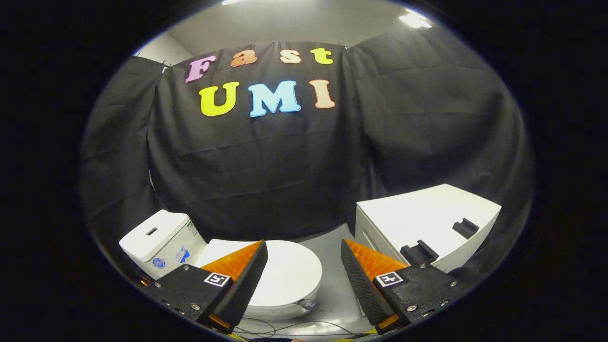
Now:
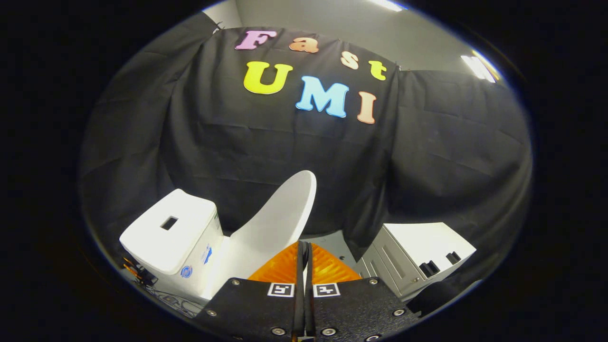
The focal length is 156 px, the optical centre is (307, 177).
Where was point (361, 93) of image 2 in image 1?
[311, 82]
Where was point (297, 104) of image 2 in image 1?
[251, 113]
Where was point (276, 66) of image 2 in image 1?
[224, 86]
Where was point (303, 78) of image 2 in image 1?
[249, 88]
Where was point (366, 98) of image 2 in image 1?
[318, 85]
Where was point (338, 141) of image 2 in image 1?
[304, 134]
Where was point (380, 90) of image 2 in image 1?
[331, 73]
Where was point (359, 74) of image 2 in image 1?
[304, 66]
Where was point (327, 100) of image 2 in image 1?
[278, 100]
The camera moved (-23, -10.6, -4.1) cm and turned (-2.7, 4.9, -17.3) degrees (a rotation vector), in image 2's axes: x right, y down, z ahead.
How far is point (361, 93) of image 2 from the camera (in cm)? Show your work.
Match in image 1: (311, 82)
Lens distortion: too large to triangulate
Depth: about 104.1 cm
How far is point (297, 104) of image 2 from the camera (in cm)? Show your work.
Match in image 1: (251, 113)
Lens distortion: too large to triangulate
Depth: about 94.9 cm
